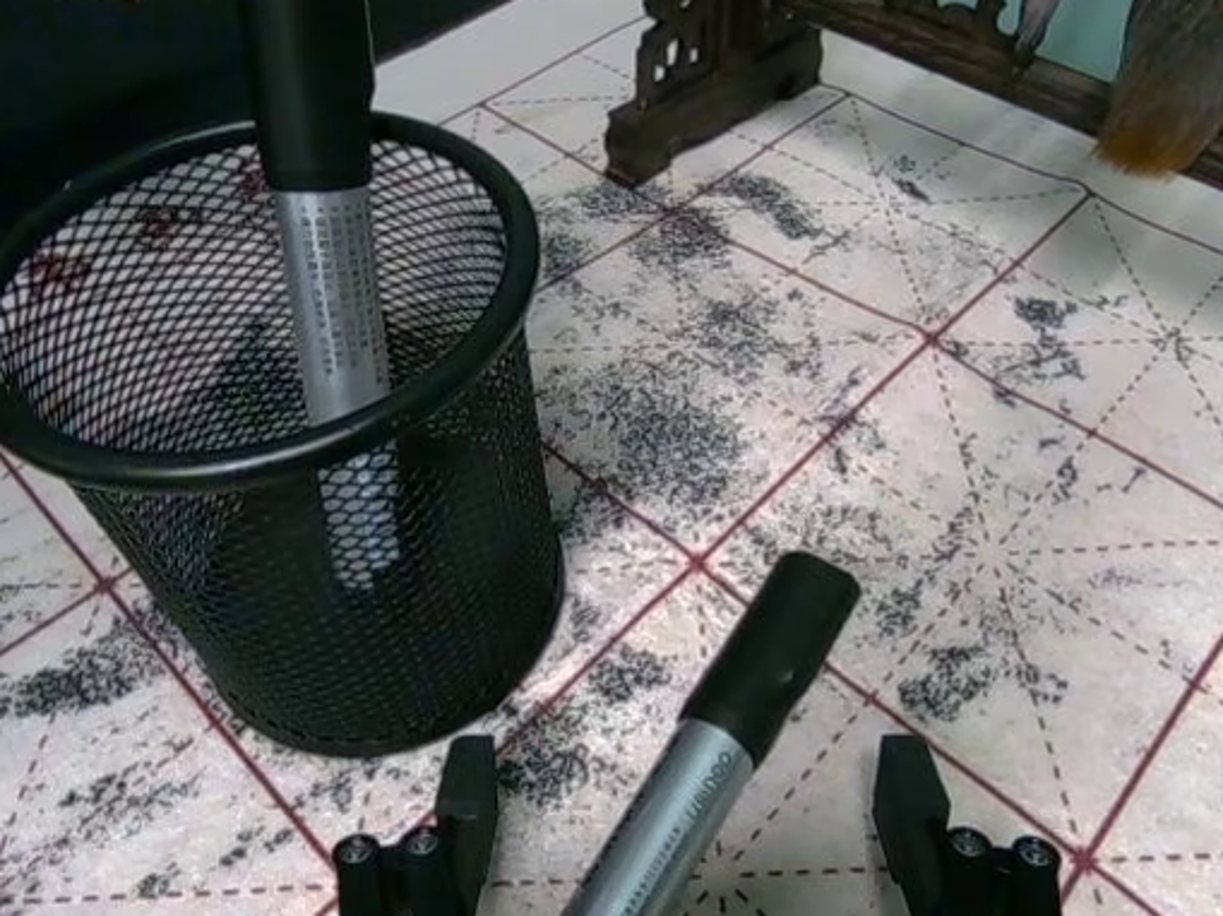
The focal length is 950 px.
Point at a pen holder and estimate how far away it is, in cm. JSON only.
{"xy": [123, 347], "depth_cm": 18.6}
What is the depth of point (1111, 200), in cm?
31.7
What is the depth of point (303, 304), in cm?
16.9
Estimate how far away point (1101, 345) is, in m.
0.27
